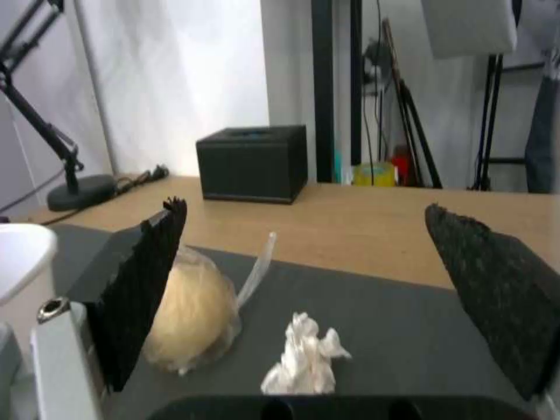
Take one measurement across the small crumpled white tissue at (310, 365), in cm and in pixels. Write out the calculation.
Physical size: about 4.2 cm
Endpoints: (283, 352), (335, 377)
Apparent size = sqrt((335 - 283)^2 + (377 - 352)^2) = 58 px
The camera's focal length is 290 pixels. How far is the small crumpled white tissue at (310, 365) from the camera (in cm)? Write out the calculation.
Distance from the camera = focal length * physical size / apparent size = 290 * 4.2 / 58 = 21.0 cm
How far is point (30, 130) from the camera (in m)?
0.939
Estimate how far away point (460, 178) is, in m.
2.490
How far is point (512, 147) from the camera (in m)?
2.245
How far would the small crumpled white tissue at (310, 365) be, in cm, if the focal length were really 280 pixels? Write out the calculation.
Distance from the camera = focal length * physical size / apparent size = 280 * 4.2 / 58 = 20.3 cm
